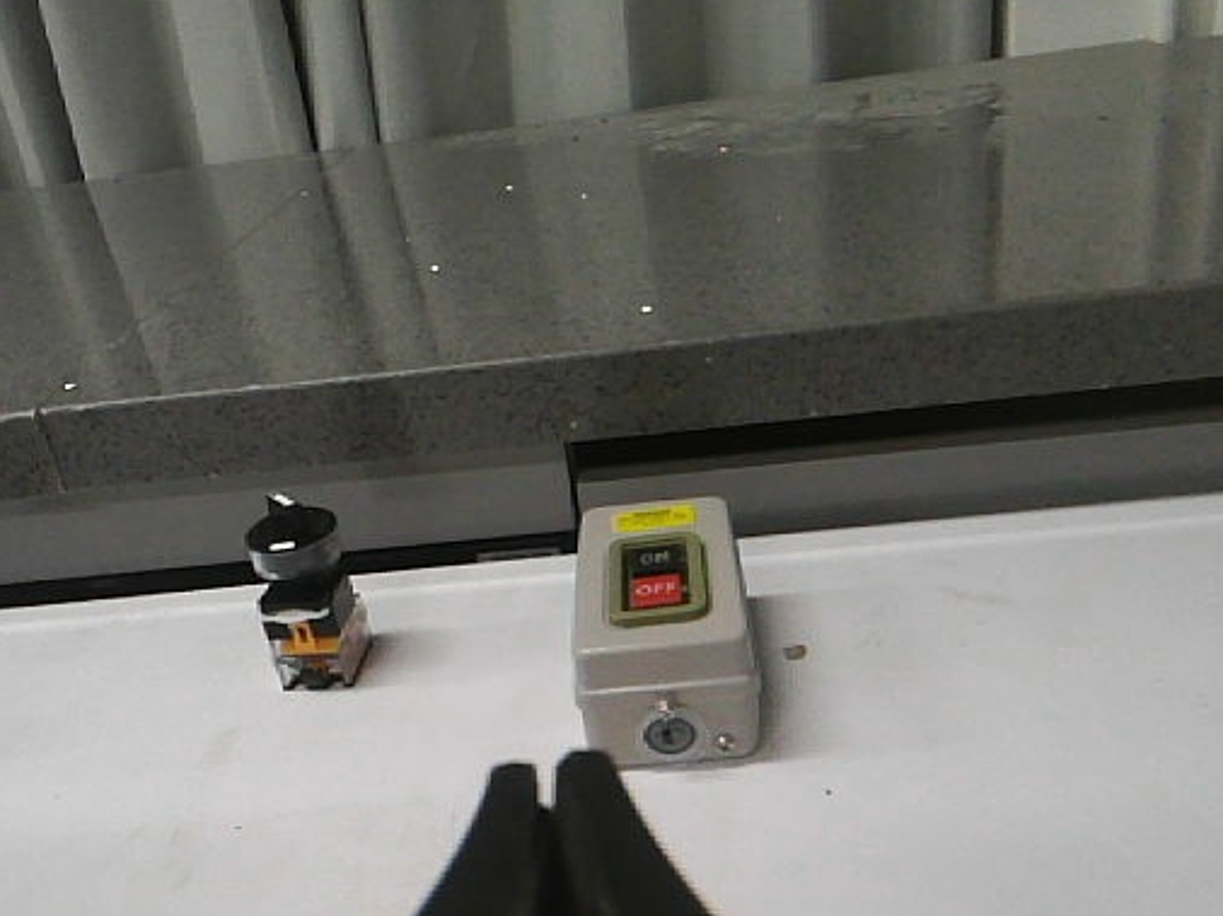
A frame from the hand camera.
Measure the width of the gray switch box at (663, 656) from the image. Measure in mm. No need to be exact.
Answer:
Around 55 mm.
